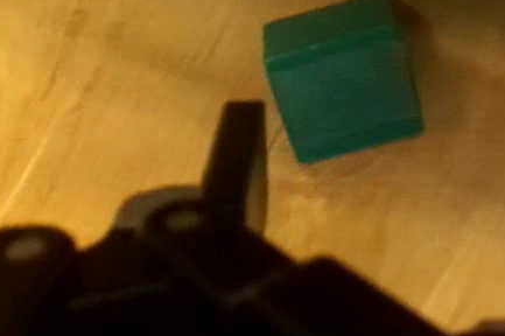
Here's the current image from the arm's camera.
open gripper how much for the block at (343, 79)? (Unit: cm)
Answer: 4.3 centimeters
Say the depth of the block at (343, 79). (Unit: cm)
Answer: 25.4 centimeters
